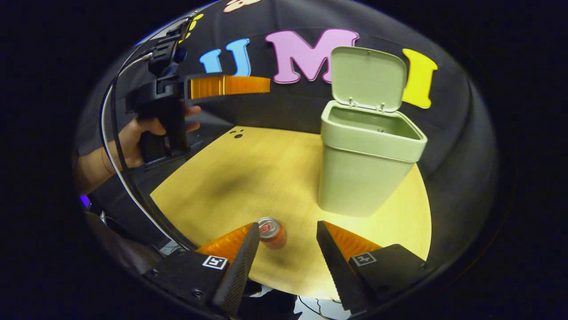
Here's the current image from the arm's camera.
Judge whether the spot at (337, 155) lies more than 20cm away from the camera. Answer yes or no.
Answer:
Yes
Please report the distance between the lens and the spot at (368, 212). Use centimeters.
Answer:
~30.5cm
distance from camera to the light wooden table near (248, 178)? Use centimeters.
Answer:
~50.2cm
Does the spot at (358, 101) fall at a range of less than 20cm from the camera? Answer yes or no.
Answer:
No
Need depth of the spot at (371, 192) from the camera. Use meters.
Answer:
~0.257m
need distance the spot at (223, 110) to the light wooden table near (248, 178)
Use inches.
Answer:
~23.7in
